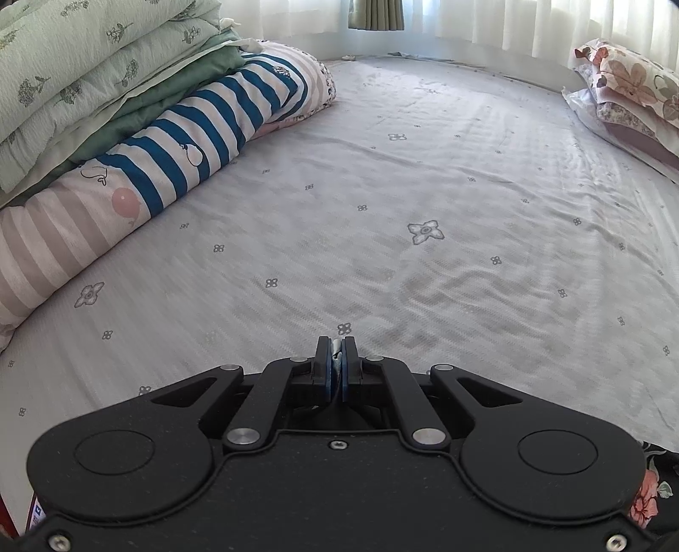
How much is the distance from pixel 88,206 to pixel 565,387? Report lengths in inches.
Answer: 20
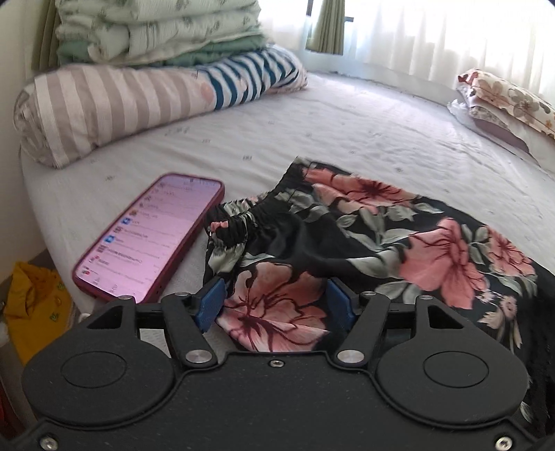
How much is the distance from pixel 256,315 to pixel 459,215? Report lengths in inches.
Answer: 10
